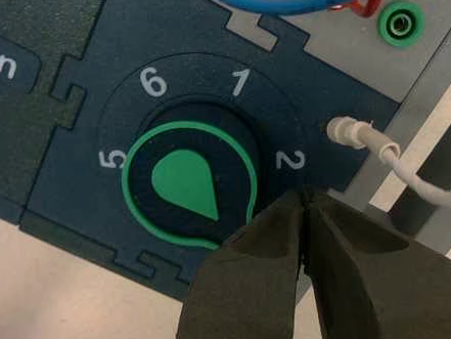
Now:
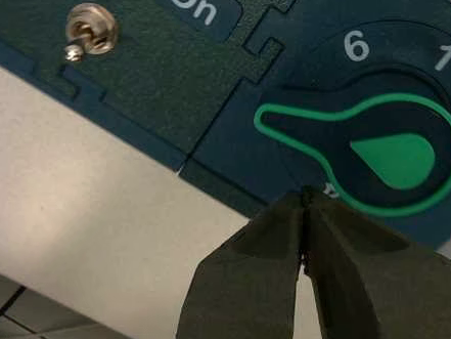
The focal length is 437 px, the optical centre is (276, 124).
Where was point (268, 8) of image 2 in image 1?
[63, 56]
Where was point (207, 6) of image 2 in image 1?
[6, 61]
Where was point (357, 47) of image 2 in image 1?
[154, 83]
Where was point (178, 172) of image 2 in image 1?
[18, 225]
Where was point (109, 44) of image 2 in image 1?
out of view
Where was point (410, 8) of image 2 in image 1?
[194, 40]
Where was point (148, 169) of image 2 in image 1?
hidden
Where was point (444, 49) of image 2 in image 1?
[236, 75]
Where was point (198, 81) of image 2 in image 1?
[15, 133]
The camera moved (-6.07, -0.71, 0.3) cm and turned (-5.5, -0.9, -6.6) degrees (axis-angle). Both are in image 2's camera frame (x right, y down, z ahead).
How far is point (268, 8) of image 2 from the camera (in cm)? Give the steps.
In image 1: (63, 56)
Lens distortion: small
With the camera's turn undone = (63, 56) rotated by (5.5, 0.9, 6.6) degrees = (79, -11)
Shift in x = 79 - 268 = -189 px
Pixels from centre = 79 - 276 = -197 px
Depth = (focal length * move right - pixels from centre * move ahead) / shift = (437 * (-6.07) - (-197) * 0.3) / (-189) = (-2652.59 - (-59.1)) / (-189) = -2593.49 / (-189) = 13.7 cm
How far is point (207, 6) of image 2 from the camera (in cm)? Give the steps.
In image 1: (6, 61)
Lens distortion: small
With the camera's turn undone = (6, 61) rotated by (5.5, 0.9, 6.6) degrees = (21, -13)
Shift in x = 21 - 207 = -186 px
Pixels from centre = 21 - 276 = -255 px
Depth = (focal length * move right - pixels from centre * move ahead) / shift = (437 * (-6.07) - (-255) * 0.3) / (-186) = (-2652.59 - (-76.5)) / (-186) = -2576.09 / (-186) = 13.8 cm
